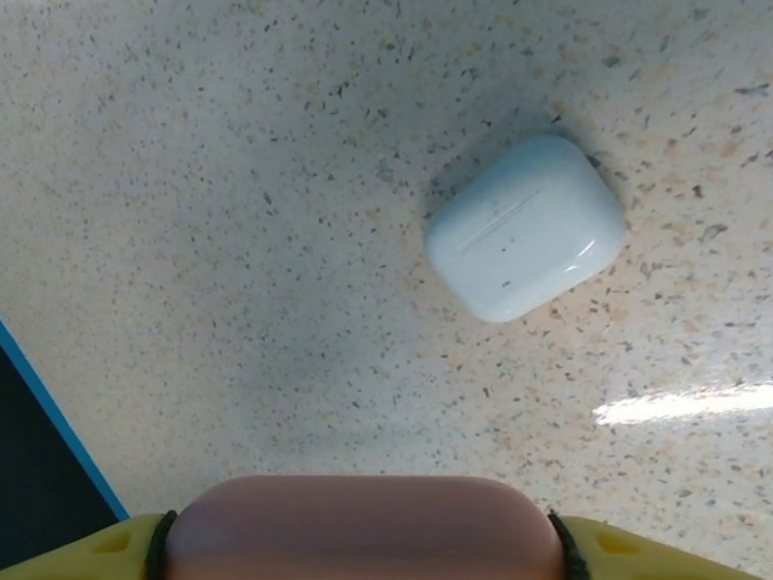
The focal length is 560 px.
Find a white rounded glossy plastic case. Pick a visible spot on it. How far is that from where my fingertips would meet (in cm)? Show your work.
Where the fingertips would meet: pixel (366, 550), depth: about 9.3 cm
White rounded glossy plastic case: pixel (526, 228), depth: about 16.2 cm
Forward = object depth - fingertip depth = 16.2 - 9.3 = 6.9 cm
Right of the fingertips: about 4.7 cm
Down from the fingertips: about -6.8 cm
Distance = sqrt(forward^2 + right^2 + down^2) = sqrt(6.9^2 + 4.7^2 + (-6.8)^2) = 10.8 cm
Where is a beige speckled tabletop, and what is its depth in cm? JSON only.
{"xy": [256, 208], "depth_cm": 25.2}
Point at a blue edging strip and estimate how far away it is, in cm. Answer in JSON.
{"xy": [2, 334], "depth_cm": 55.5}
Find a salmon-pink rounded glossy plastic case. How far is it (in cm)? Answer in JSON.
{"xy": [364, 566], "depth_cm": 7.0}
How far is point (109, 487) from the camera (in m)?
0.598
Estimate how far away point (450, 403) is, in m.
0.238
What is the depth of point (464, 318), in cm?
21.4
